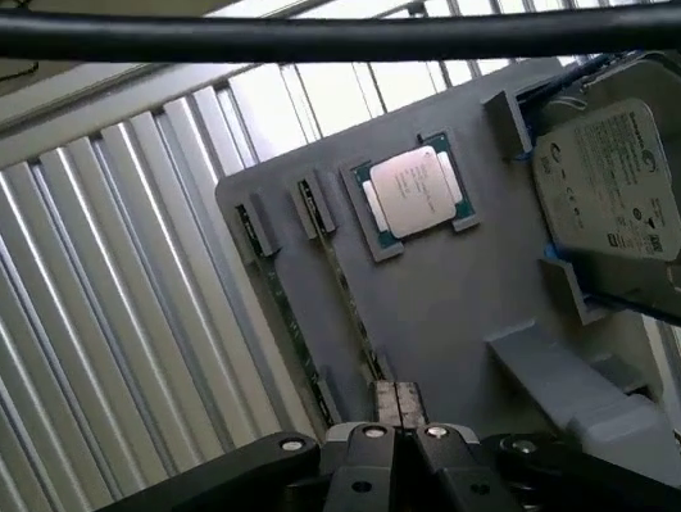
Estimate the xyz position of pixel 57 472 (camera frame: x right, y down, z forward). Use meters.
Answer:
(-0.181, 0.139, 0.323)

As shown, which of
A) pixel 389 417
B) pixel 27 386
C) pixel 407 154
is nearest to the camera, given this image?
pixel 389 417

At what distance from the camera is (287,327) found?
279mm

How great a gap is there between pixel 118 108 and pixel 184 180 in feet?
0.181

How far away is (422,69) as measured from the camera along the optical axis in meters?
0.287

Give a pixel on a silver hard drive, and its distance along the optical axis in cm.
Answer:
(645,196), 18.0 cm

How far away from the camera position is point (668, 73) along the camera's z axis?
147 millimetres

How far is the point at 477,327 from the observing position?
294 millimetres

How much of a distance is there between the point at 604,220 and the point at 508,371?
0.088 m

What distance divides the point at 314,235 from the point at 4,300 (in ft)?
0.657

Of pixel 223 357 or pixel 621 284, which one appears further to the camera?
pixel 223 357

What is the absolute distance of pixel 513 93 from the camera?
0.794ft

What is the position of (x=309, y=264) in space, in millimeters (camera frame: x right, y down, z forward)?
(-18, 5, 294)

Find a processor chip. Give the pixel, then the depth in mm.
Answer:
(411, 194), 274 mm

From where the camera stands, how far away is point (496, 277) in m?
0.291

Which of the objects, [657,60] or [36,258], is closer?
[657,60]

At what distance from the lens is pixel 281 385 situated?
1.018 feet

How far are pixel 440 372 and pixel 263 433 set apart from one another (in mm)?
116

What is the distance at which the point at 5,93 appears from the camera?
1192 millimetres

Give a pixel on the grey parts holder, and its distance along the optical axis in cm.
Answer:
[459, 299], 29.3 cm

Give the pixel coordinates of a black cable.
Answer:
(332, 39)
